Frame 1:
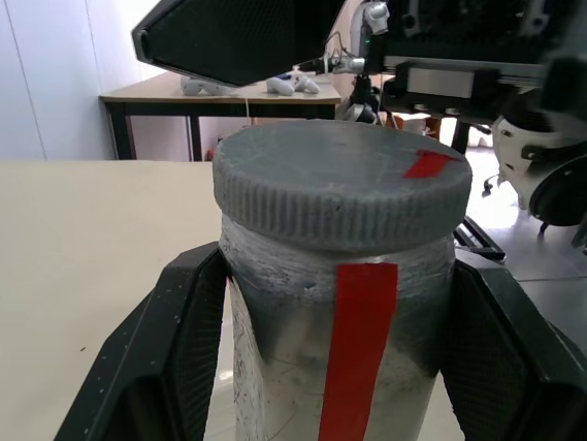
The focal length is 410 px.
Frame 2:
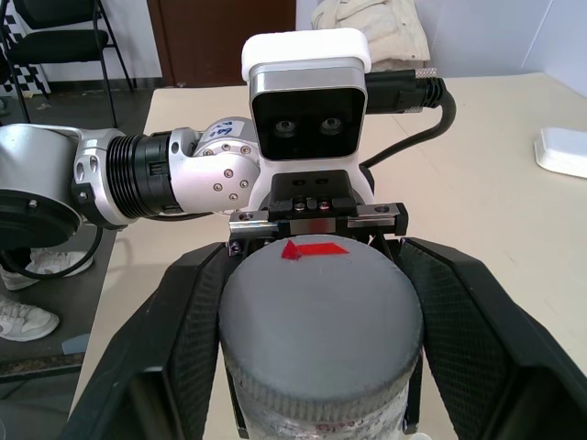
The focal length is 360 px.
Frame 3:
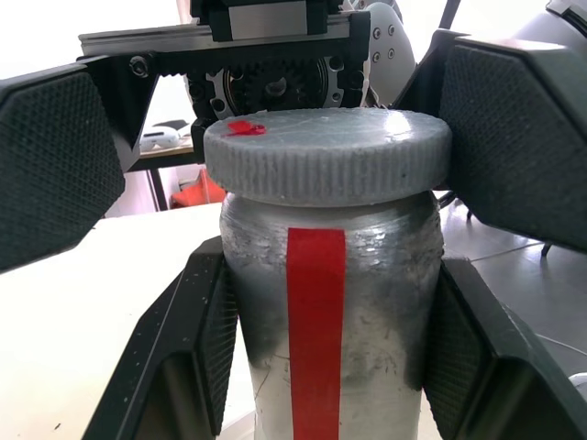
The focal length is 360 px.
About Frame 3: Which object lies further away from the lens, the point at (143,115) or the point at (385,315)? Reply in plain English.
Between the point at (143,115) and the point at (385,315), the object deeper in the scene is the point at (143,115).
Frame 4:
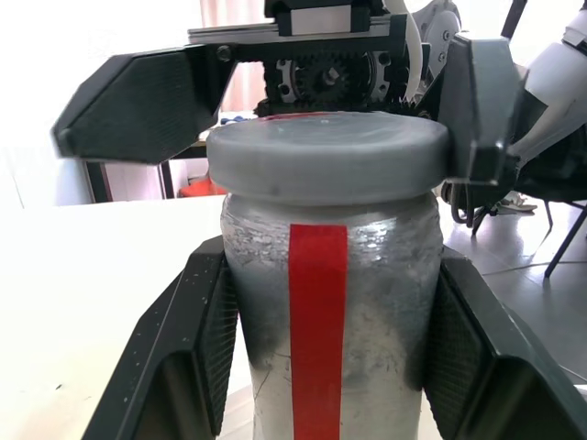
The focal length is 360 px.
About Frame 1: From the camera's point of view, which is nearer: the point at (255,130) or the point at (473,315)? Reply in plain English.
Between the point at (255,130) and the point at (473,315), the one closer to the camera is the point at (473,315).
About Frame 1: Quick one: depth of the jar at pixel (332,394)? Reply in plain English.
The depth at the jar at pixel (332,394) is 7.4cm.
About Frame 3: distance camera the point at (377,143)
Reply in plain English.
The point at (377,143) lies at roughly 5.7cm from the camera.
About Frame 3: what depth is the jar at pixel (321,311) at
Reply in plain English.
Seen from the camera, the jar at pixel (321,311) lies at a depth of 6.4cm.
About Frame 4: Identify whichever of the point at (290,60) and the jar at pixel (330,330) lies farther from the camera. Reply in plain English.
Of the point at (290,60) and the jar at pixel (330,330), the one with the larger depth is the point at (290,60).
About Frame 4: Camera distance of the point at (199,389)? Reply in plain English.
From the look of it, the point at (199,389) is 6.3cm from the camera.
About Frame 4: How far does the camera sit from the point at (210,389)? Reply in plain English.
The distance from the camera to the point at (210,389) is 6.6cm.
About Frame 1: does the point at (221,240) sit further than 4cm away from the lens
yep
